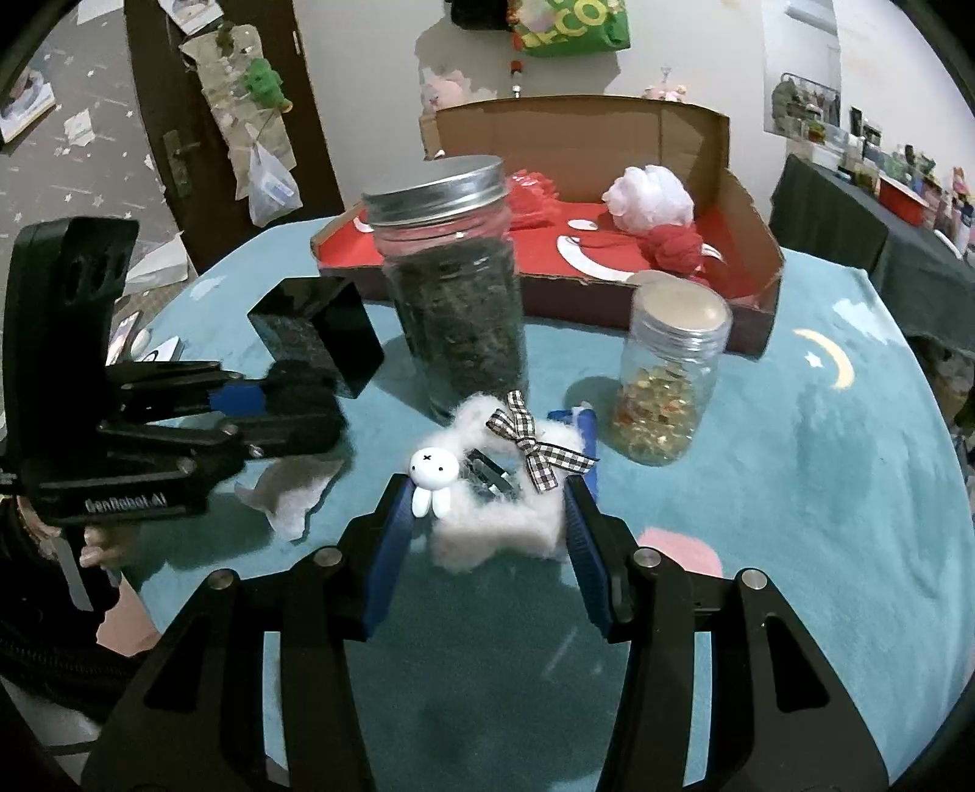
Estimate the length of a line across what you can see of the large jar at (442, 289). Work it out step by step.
Physical span ≈ 5.1 cm
Edge pixels: (392, 299), (516, 276)
Span in pixels = sqrt((516 - 392)^2 + (299 - 276)^2) = 126 px
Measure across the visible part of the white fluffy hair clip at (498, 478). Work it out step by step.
Physical span ≈ 5.4 cm
Edge pixels: (417, 490), (592, 465)
Span in pixels = sqrt((592 - 417)^2 + (490 - 465)^2) = 177 px
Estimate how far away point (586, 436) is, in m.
0.166
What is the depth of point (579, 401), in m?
0.200
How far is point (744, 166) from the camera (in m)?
0.832
